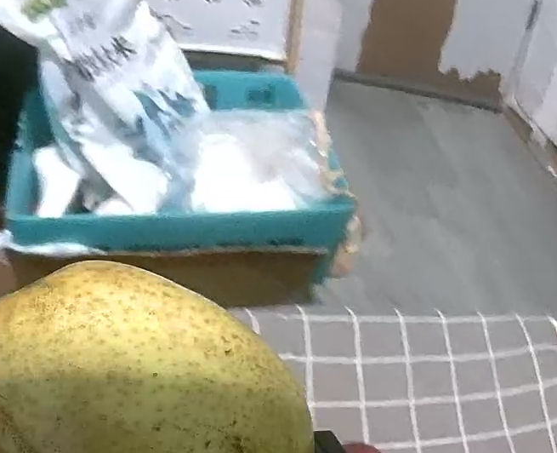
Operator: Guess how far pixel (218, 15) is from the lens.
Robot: about 26.4 inches
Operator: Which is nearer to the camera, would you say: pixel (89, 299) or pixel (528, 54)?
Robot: pixel (89, 299)
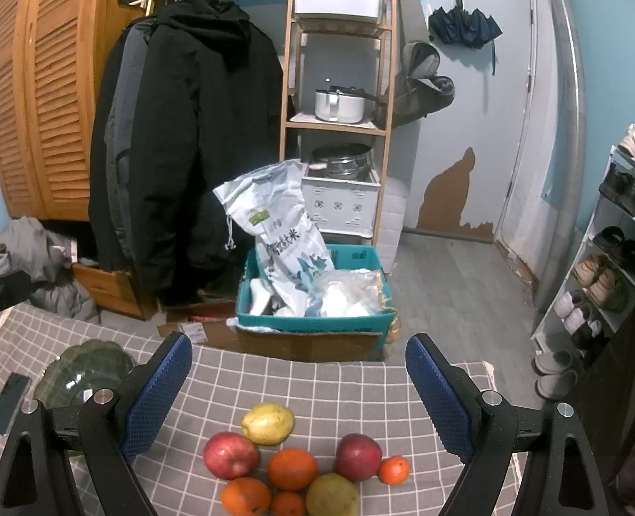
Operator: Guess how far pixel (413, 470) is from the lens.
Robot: about 13.1 inches
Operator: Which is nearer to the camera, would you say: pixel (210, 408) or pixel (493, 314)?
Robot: pixel (210, 408)
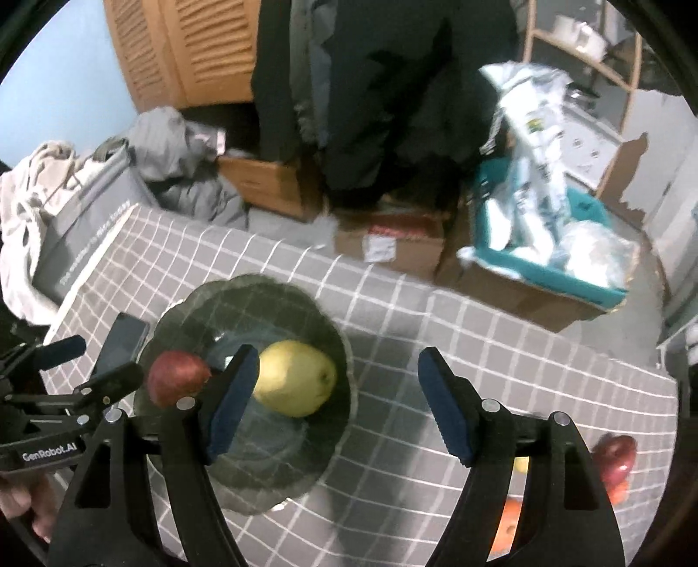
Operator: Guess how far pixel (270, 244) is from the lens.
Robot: about 13.2 inches
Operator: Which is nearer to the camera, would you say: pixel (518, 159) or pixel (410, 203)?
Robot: pixel (518, 159)
